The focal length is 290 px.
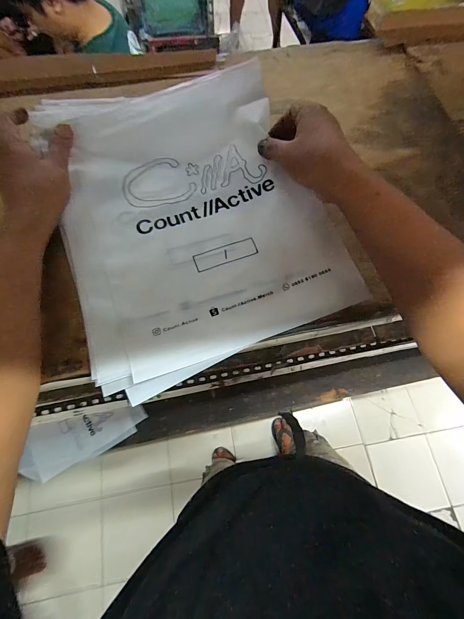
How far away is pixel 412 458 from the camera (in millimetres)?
1291

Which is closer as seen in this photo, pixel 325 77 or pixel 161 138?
pixel 161 138

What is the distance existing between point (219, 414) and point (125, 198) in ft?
2.675

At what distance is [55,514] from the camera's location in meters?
1.329

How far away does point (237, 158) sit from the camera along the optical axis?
382 millimetres

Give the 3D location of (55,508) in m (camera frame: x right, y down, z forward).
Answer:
(-0.804, 0.908, 1.334)

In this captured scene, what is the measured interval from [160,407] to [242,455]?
1.992 ft

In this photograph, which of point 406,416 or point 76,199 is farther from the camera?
point 406,416

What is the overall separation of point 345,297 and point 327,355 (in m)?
0.371

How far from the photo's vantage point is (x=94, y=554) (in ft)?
4.054

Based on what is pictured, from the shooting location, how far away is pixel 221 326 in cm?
31.5

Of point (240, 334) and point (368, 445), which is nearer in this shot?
point (240, 334)

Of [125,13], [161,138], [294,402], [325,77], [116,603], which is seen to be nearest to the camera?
[116,603]

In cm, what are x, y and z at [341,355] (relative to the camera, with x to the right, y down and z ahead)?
(25.0, 10.4, 66.7)

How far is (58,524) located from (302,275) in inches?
64.45

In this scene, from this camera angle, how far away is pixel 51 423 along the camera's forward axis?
0.936 meters

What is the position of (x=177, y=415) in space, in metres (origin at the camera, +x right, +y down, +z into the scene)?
(-0.186, 0.358, 0.993)

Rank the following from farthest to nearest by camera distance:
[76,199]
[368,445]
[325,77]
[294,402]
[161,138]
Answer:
1. [368,445]
2. [294,402]
3. [325,77]
4. [161,138]
5. [76,199]

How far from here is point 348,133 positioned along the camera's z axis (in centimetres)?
43.4

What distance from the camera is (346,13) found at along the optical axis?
140.3 cm

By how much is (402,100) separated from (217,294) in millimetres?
438

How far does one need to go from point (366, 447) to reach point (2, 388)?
4.925 feet

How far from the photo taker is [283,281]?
338 mm
